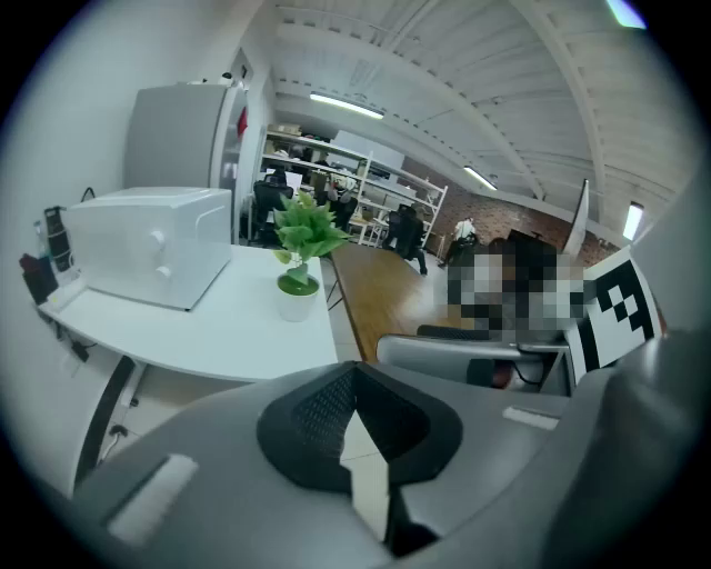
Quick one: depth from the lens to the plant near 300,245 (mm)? About 335 mm
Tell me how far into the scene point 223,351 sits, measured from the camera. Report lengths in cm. About 27.7 cm
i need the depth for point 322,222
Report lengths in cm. About 32.4 cm
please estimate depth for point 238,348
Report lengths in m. About 0.297 m
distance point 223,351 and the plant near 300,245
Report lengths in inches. About 10.8 in
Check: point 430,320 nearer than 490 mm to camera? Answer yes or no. No
